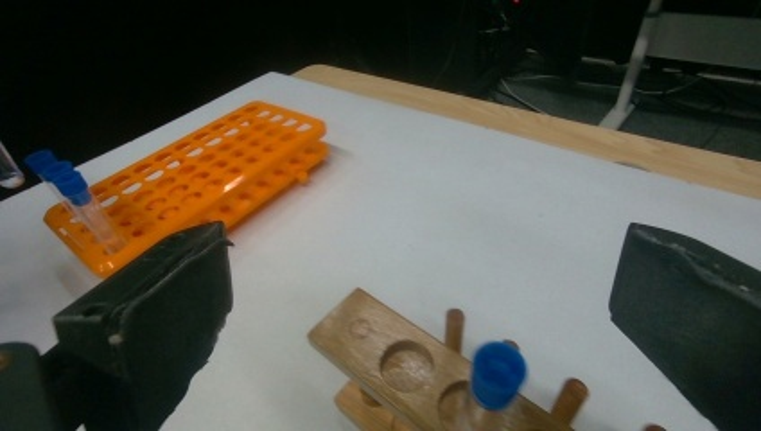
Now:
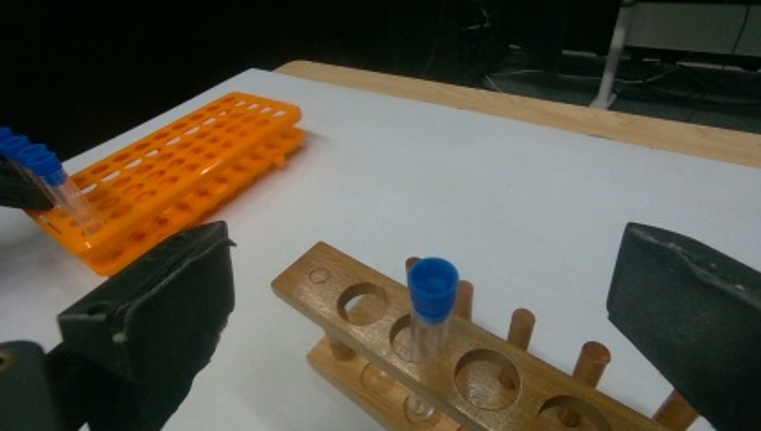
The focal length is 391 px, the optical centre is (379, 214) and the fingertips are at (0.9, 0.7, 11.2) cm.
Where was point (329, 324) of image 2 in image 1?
[373, 388]
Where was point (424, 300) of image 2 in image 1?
[489, 393]
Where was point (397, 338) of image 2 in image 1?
[443, 406]
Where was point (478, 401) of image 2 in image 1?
out of view
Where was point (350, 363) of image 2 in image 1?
[379, 409]
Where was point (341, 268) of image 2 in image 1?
[383, 321]
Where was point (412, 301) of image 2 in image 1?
[473, 386]
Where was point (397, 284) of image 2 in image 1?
[440, 344]
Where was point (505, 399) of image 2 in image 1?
out of view
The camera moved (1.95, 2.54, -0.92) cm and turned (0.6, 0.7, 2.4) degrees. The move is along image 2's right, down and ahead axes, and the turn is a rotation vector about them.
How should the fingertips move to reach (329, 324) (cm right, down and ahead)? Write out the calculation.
Same point in image 1: (373, 388)
Lens distortion: small
With the camera's turn undone = (373, 388) rotated by (-0.6, -0.7, -2.4) degrees = (376, 393)
Disparity in y = 393 - 324 = 69 px
Pixels from centre = 393 - 214 = 179 px
Depth = (focal length × move down - pixels from centre × move ahead) / disparity = (391 × 2.54 - 179 × (-0.92)) / 69 = (993.14 - (-164.68)) / 69 = 1157.82 / 69 = 16.8 cm
Right of the camera = (x - centre x) × depth / focal length = (329 - 379) × 16.8 / 391 = -2.1 cm
Down from the camera = (y - centre y) × depth / focal length = (324 - 214) × 16.8 / 391 = 4.7 cm
From the fingertips = (right, down, depth) - fingertips = (-2.1, 4.7, 16.8) - (0.9, 0.7, 11.2) = (-3.0, 4.0, 5.6) cm
Between the fingers? no
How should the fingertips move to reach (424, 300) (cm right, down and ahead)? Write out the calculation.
Same point in image 1: (489, 393)
Lens distortion: small
With the camera's turn undone = (489, 393) rotated by (-0.6, -0.7, -2.4) degrees = (492, 393)
Disparity in y = 393 - 300 = 93 px
Pixels from centre = 393 - 214 = 179 px
Depth = (focal length × move down - pixels from centre × move ahead) / disparity = (391 × 2.54 - 179 × (-0.92)) / 93 = (993.14 - (-164.68)) / 93 = 1157.82 / 93 = 12.4 cm
Right of the camera = (x - centre x) × depth / focal length = (424 - 379) × 12.4 / 391 = 1.4 cm
Down from the camera = (y - centre y) × depth / focal length = (300 - 214) × 12.4 / 391 = 2.7 cm
From the fingertips = (right, down, depth) - fingertips = (1.4, 2.7, 12.4) - (0.9, 0.7, 11.2) = (0.5, 2.0, 1.2) cm
Between the fingers? no
